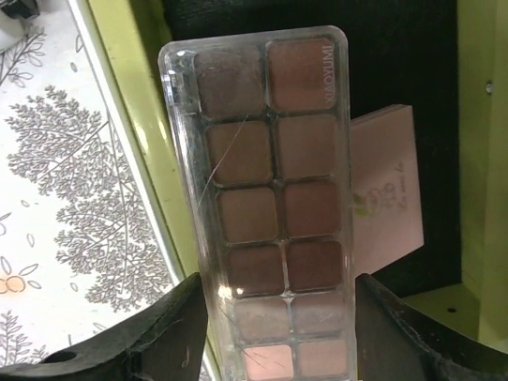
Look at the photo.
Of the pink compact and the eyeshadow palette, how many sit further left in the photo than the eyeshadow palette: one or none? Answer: None
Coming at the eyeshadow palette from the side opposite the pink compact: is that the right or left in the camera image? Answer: Left
